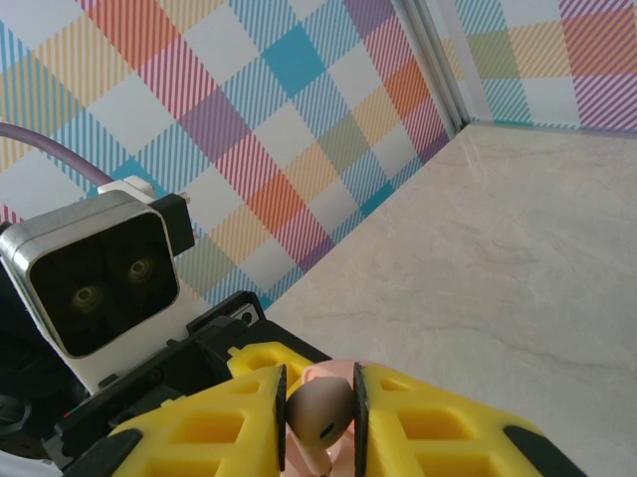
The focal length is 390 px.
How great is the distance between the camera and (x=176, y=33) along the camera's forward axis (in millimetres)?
569

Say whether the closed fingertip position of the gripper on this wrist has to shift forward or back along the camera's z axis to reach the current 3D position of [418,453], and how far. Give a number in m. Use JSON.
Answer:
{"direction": "back", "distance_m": 0.037}

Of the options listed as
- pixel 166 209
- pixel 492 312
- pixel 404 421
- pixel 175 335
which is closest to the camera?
pixel 404 421

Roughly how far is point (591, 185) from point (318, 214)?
443 millimetres

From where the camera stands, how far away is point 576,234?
1.573 ft

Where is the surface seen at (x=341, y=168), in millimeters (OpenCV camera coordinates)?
(55, -140, 765)

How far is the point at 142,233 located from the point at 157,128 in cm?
53.6

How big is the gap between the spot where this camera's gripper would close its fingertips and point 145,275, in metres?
0.073

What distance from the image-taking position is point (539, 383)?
0.384m

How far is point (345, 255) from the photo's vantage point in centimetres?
70.0

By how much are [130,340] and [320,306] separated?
500 mm

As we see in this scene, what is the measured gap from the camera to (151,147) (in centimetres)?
60.2

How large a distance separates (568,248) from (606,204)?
82mm

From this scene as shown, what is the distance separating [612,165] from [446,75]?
367mm

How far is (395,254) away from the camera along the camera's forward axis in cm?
63.1

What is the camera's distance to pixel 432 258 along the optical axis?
0.580 meters

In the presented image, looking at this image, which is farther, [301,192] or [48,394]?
[301,192]

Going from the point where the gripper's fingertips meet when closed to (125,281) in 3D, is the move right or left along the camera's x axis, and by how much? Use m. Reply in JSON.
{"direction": "left", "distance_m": 0.062}

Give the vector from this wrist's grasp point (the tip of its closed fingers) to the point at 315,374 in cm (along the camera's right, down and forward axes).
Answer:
(-0.1, 0.4, 2.0)

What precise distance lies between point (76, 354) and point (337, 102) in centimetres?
67.2

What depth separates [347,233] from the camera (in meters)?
0.821

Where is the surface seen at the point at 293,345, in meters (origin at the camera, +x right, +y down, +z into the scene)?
(-0.008, 0.039, 0.145)

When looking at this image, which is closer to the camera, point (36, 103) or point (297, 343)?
point (297, 343)

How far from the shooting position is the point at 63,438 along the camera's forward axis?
0.123 m

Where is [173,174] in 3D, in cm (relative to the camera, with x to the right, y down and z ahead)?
(-22.6, -10.6, 62.9)

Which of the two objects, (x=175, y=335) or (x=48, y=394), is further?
(x=48, y=394)

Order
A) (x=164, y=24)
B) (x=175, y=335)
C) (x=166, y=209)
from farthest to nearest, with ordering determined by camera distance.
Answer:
(x=164, y=24) > (x=175, y=335) > (x=166, y=209)
